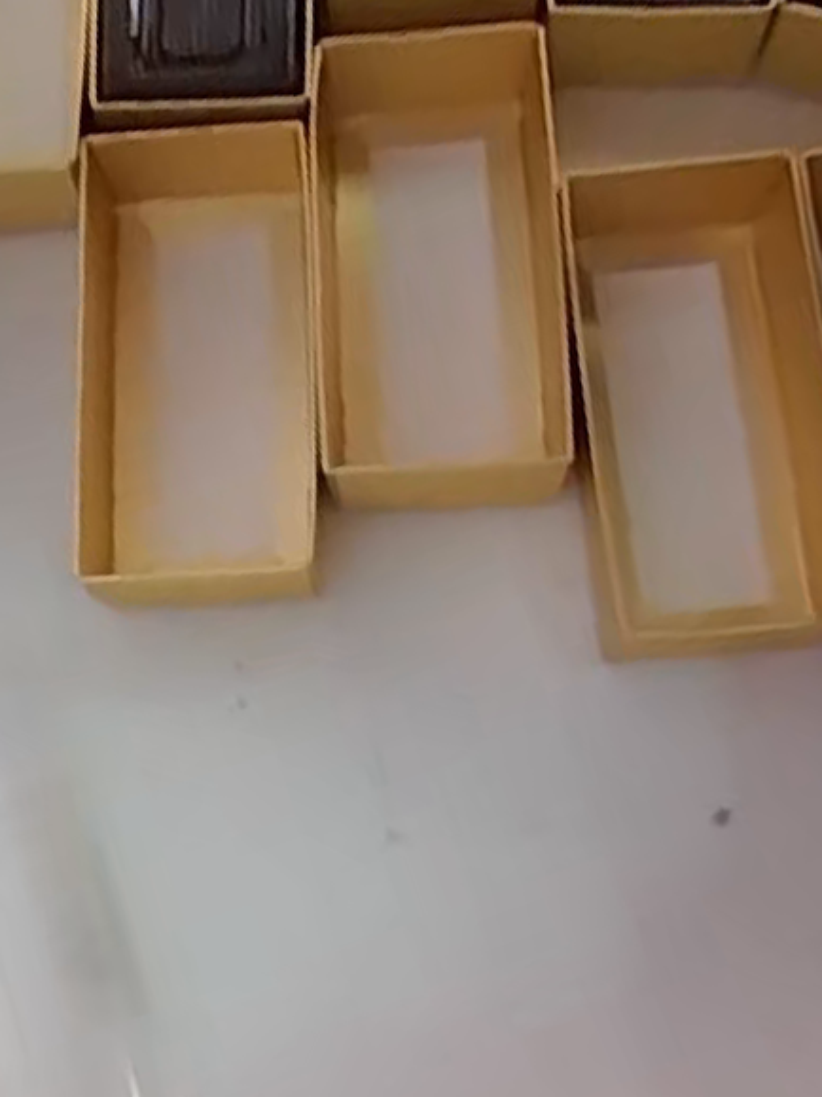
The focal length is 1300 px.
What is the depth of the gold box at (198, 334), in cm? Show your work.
Edge pixels: (204, 125), (204, 604)
True span ≈ 12.1 cm
Span in pixels = 604 - 125 = 479 px
Depth = focal length × true span / span in pixels = 1300 × 12.1 / 479 = 32.8 cm
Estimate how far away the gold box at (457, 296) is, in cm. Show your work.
Edge pixels: (436, 28), (448, 506)
True span ≈ 12.2 cm
Span in pixels = √((448 - 436)² + (506 - 28)²) = 478 px
Depth = focal length × true span / span in pixels = 1300 × 12.2 / 478 = 33.2 cm
